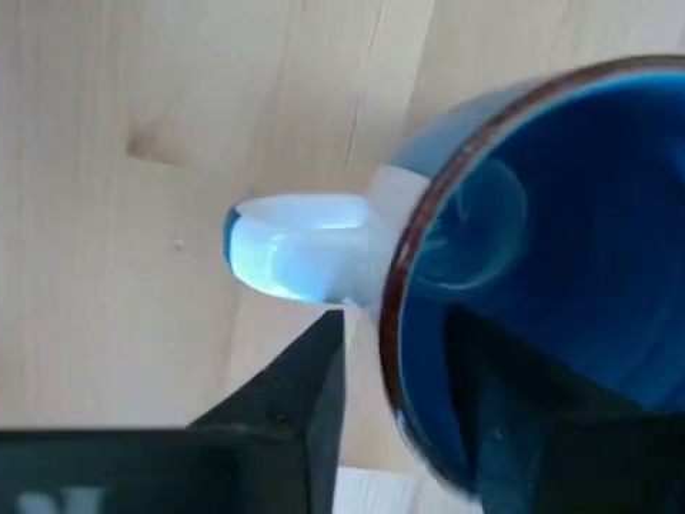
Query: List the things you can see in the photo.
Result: mug, wooden surface, black gripper jaws
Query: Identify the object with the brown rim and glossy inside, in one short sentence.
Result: It is a mug with a handle.
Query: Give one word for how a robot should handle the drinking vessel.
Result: Gently
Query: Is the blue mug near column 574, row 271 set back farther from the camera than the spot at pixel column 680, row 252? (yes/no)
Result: yes
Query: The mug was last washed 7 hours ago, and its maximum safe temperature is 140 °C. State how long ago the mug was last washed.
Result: 7 hours ago
